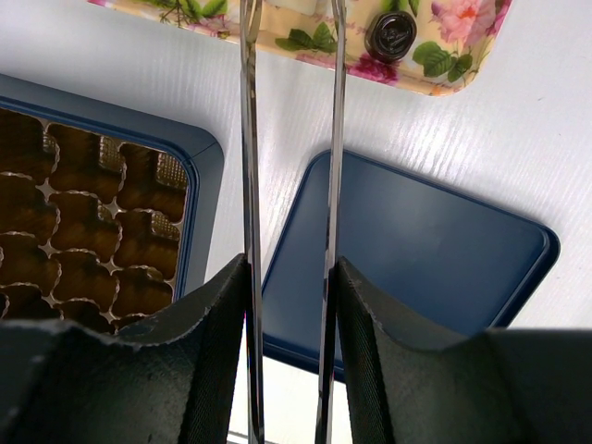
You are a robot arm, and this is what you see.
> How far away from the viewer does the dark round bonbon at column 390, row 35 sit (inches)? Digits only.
7.9
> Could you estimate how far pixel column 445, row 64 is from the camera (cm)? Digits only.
21.6
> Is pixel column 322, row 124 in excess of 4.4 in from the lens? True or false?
true
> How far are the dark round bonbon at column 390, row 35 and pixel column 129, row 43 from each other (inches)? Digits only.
6.4
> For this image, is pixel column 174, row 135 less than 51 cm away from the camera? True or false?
true
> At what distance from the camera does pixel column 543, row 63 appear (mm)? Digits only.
212
